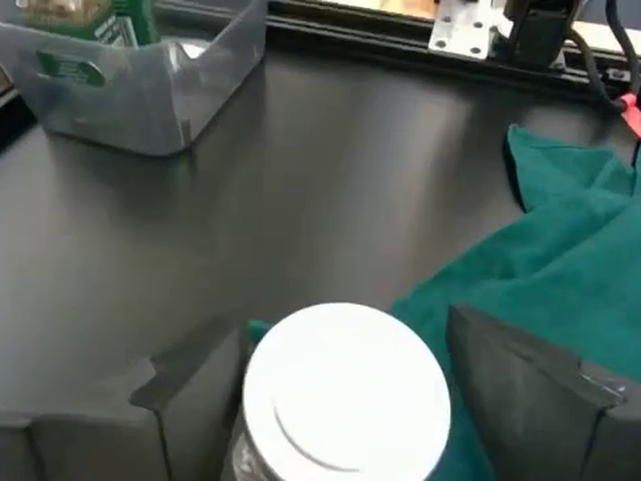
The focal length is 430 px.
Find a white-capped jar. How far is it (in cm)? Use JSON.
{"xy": [349, 405], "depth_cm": 8.4}
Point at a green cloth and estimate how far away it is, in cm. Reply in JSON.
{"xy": [604, 273], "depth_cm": 18.6}
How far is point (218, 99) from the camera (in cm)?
32.8
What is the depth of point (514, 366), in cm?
7.6
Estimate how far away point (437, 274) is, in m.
0.226
